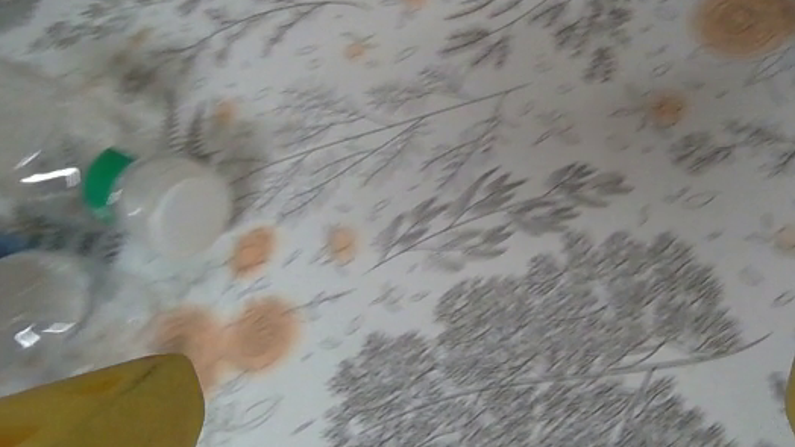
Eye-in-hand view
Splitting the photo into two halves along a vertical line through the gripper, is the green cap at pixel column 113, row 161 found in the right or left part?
left
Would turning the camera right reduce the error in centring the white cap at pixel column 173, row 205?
no
